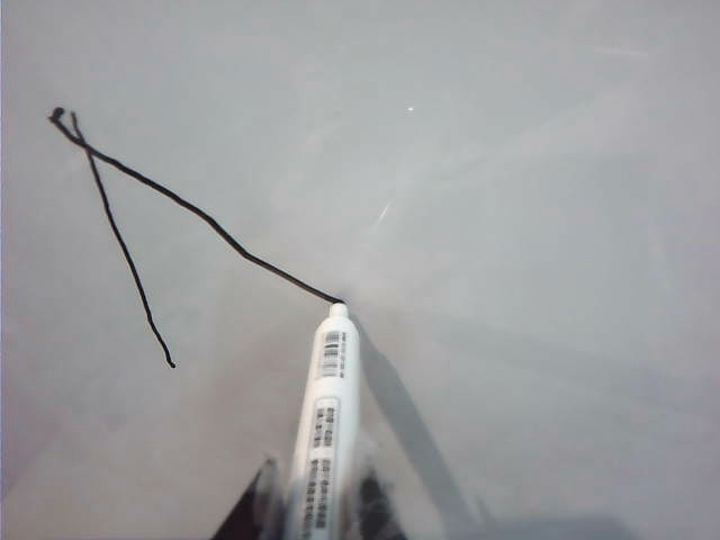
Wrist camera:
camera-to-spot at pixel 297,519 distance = 9.5 cm
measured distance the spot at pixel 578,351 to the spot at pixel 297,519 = 12.2 cm
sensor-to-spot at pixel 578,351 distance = 17.9 cm
